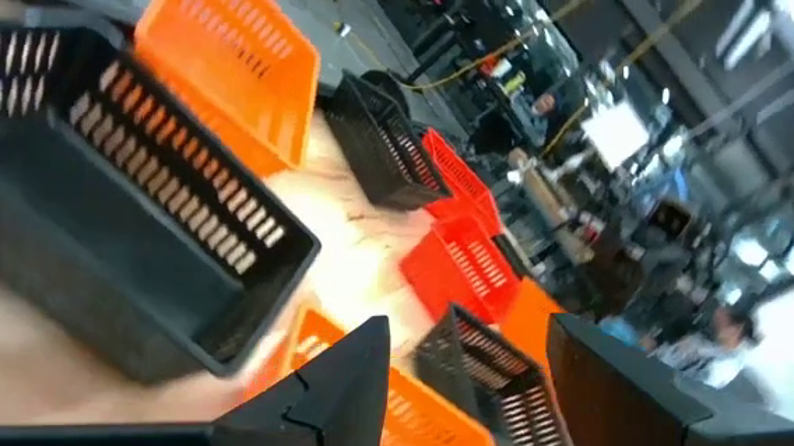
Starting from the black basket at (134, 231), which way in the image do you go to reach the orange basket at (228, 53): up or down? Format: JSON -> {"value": "up"}
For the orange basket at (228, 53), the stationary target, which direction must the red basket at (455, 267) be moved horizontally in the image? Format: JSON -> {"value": "left"}
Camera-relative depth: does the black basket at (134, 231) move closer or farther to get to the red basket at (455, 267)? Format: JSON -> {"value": "farther"}
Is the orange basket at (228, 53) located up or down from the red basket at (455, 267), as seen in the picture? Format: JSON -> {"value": "up"}
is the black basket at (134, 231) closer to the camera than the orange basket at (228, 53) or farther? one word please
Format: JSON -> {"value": "closer"}
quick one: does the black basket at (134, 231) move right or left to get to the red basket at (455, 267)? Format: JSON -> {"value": "right"}
